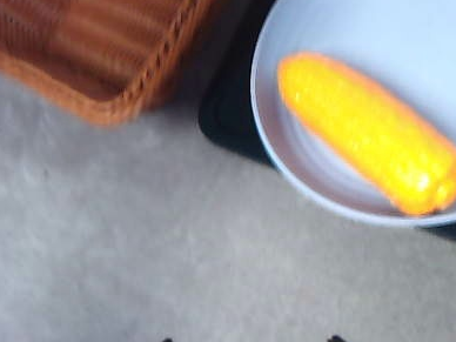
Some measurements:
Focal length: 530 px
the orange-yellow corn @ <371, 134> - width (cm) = 4.4
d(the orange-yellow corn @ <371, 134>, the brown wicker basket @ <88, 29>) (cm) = 26.8
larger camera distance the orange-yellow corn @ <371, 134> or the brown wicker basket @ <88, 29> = brown wicker basket
